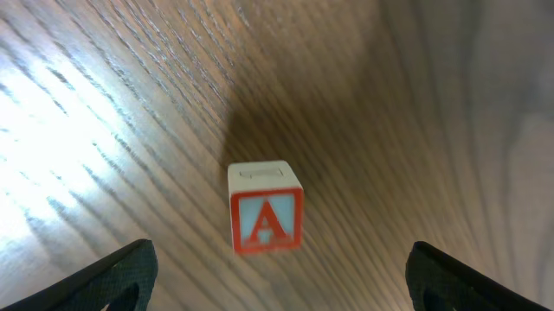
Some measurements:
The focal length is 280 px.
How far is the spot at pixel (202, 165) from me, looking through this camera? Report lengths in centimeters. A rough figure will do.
14 cm
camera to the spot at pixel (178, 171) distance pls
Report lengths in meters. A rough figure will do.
0.14 m
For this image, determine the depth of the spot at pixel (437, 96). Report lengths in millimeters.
151 mm
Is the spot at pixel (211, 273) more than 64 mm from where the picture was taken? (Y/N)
Y
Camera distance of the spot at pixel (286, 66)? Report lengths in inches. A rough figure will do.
5 in
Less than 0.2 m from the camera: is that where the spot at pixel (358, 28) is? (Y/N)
Y
